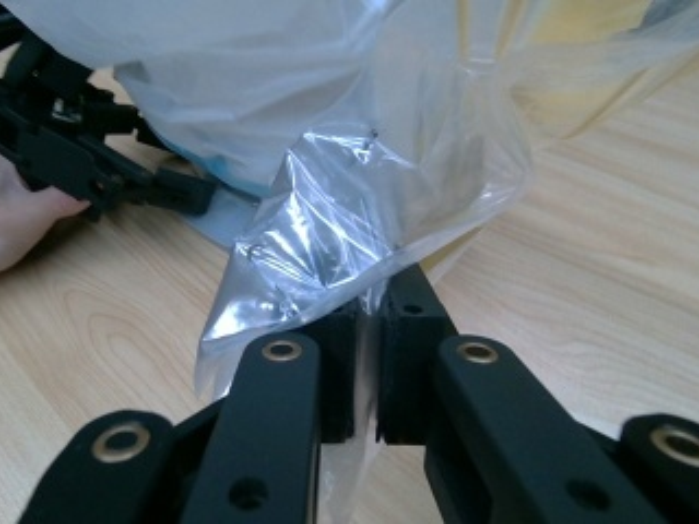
Q1. Please report the distance between the lens and the surface at (429, 300). Tell me briefly.
A1. 8.5 cm, roughly.

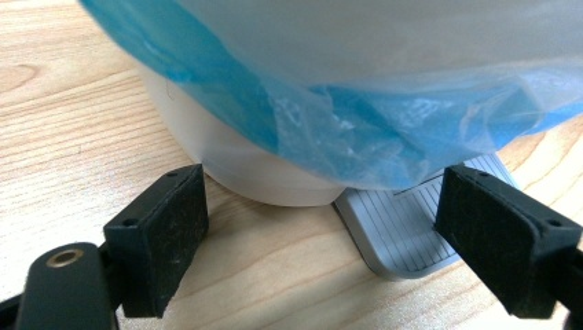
Q2. Please report the distance between the lens and the surface at (468, 202). Tell me briefly.
A2. 8.1 cm, roughly.

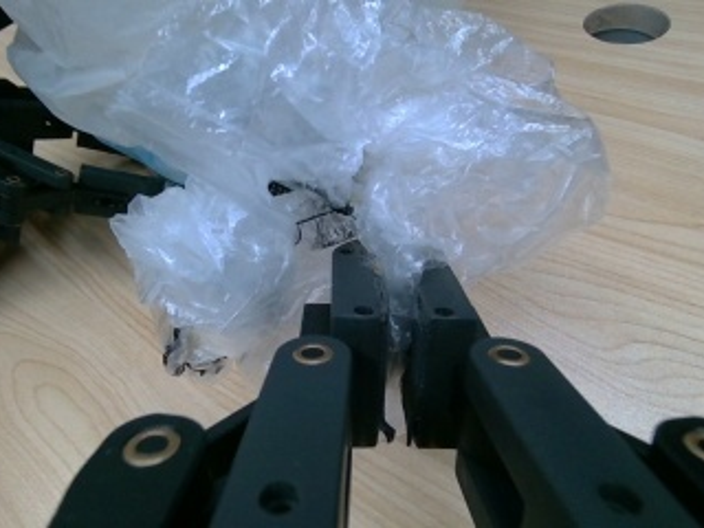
Q3. Please report the distance between the lens and the wrapper at (342, 166). Tell me briefly.
A3. 11.9 cm, roughly.

